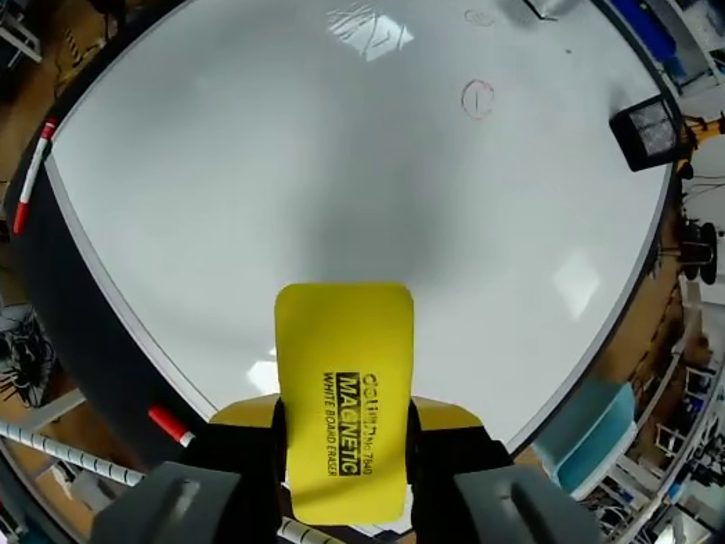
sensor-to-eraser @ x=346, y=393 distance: 9.1 centimeters
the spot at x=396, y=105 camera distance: 20.0 centimeters
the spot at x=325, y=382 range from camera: 9.1 centimeters
